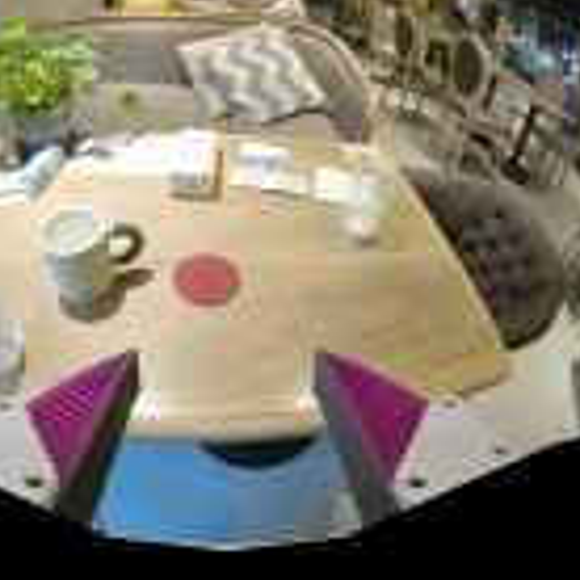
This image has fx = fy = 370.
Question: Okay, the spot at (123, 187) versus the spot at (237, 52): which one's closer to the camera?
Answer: The spot at (123, 187)

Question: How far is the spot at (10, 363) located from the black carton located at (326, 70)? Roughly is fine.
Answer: I don't see a black carton.

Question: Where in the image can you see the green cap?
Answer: The camera can't see the green cap from here.

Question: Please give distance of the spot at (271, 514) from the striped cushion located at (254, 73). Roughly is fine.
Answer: 148 centimetres

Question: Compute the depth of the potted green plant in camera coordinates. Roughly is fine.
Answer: 44 centimetres

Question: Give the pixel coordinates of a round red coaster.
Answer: (208, 279)

